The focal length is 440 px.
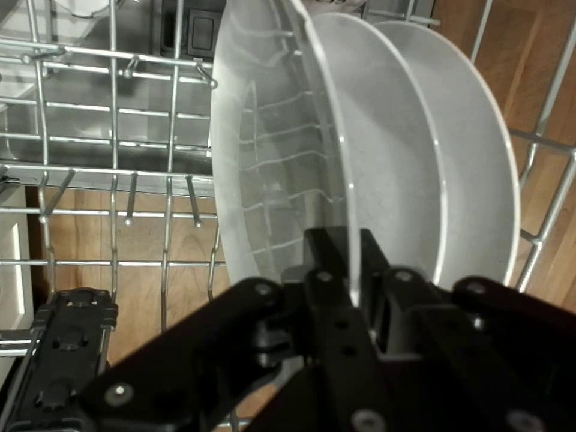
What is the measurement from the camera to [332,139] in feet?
0.465

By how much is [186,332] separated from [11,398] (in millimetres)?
220

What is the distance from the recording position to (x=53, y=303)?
33.4 centimetres

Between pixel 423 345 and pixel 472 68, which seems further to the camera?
pixel 472 68

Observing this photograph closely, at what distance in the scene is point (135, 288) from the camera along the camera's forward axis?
1.064 metres

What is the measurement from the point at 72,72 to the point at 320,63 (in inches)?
9.74

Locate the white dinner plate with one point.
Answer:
(283, 144)

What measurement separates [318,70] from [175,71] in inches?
7.04

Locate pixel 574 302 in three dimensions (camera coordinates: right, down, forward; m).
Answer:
(0.849, 0.257, 1.362)

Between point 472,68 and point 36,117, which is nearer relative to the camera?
point 472,68

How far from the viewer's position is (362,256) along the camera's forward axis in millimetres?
157

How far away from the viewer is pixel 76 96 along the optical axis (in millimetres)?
321

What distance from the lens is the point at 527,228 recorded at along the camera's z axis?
121.3 cm

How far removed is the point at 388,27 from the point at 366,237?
0.434 feet

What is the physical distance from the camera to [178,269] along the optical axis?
1.093 metres

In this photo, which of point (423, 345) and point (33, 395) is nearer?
point (423, 345)

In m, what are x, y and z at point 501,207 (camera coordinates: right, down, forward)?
(0.090, -0.004, 0.191)

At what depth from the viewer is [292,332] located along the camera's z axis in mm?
122
